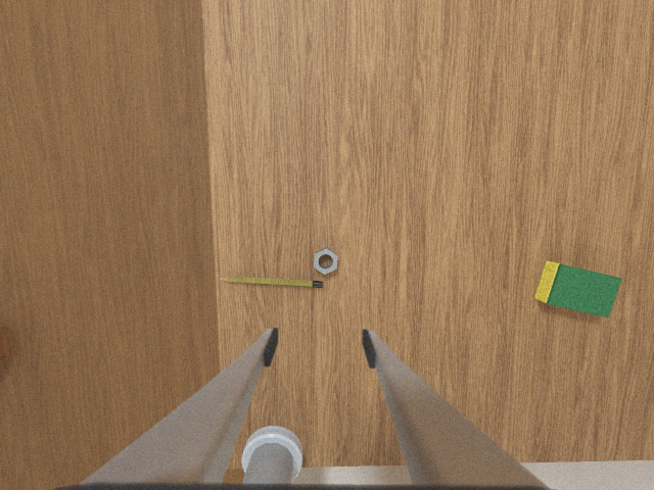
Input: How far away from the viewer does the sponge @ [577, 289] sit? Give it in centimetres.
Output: Somewhere near 41.4 cm.
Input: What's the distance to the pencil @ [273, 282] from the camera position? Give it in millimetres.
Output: The depth is 426 mm.
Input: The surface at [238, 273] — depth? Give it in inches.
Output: Approximately 17.0 in.
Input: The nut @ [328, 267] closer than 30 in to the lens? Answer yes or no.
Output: yes
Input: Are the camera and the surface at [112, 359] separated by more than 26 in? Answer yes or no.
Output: yes
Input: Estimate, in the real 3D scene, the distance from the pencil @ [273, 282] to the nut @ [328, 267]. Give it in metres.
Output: Estimated: 0.081 m.
